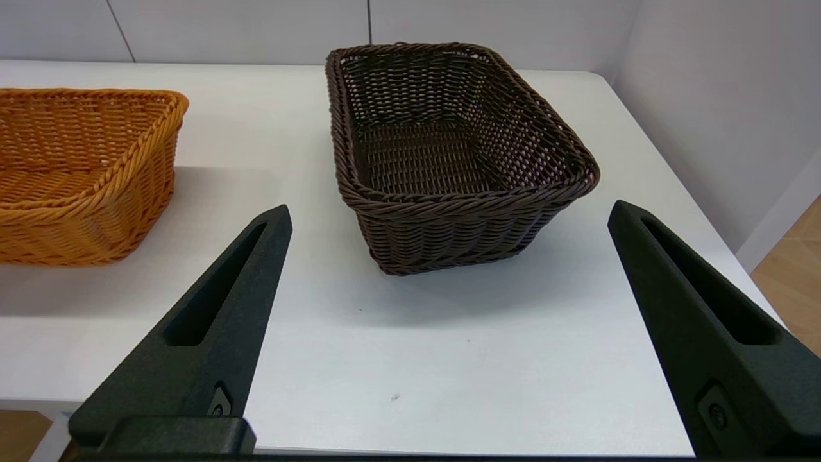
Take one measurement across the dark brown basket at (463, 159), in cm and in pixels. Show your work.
Actual size ~ 21.6 cm
Opposite edges: (336, 167), (573, 131)
Size in pixels = sqrt((573 - 336)**2 + (167 - 131)**2) = 240 px
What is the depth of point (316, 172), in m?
0.498
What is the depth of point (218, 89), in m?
0.672
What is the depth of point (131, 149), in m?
0.357
